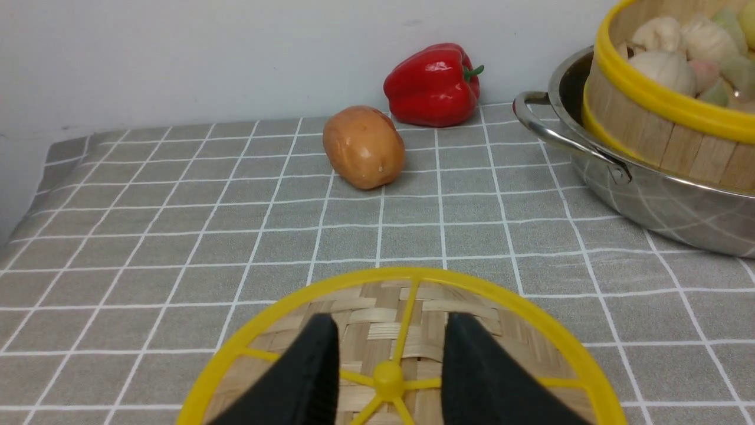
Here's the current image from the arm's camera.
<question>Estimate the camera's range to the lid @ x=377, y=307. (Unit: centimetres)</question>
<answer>Maybe 30.0 centimetres.</answer>
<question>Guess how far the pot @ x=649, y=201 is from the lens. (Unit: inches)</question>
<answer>Close to 12.5 inches.</answer>
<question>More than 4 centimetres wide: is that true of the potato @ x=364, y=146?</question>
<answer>Yes</answer>
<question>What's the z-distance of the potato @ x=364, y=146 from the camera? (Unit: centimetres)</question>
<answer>38.3 centimetres or so.</answer>
